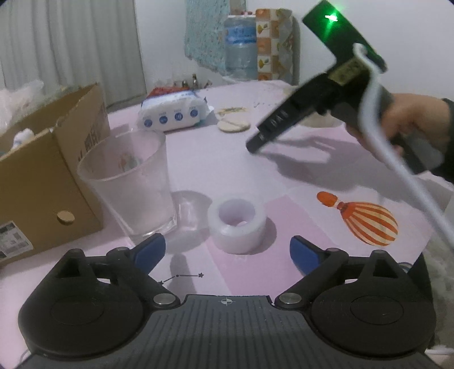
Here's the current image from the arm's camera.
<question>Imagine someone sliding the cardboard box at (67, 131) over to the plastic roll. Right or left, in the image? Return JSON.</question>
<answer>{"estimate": "right"}</answer>
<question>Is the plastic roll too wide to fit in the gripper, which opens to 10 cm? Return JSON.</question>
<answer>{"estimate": false}</answer>
